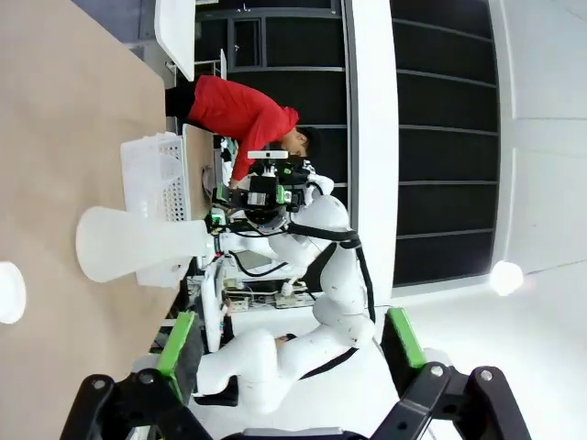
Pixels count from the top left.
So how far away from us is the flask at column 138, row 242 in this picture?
37.4cm

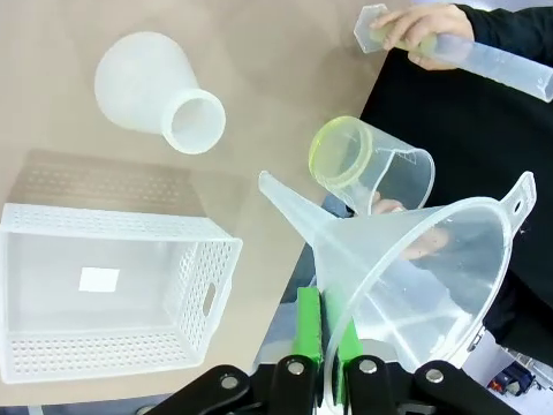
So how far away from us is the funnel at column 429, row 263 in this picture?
16.4cm

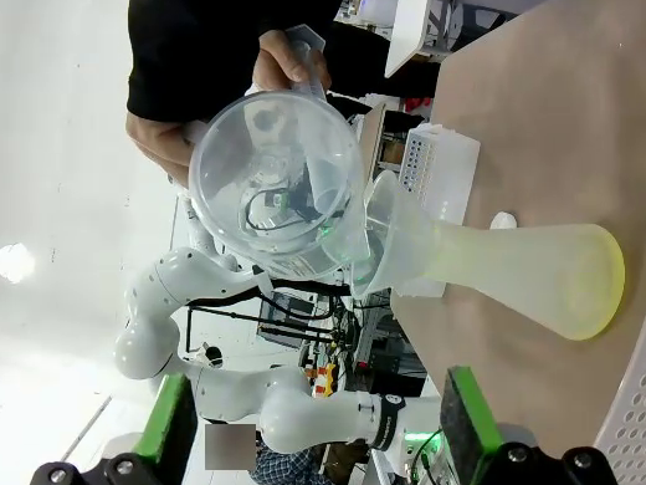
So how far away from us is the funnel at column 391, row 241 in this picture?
31.0cm

